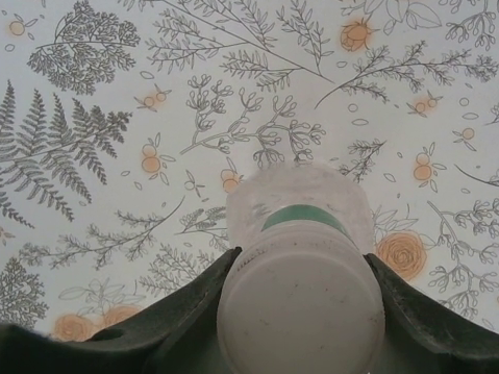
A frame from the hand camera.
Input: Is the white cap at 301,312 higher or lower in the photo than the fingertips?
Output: Lower
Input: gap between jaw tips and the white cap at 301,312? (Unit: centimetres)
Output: Around 5.0 cm
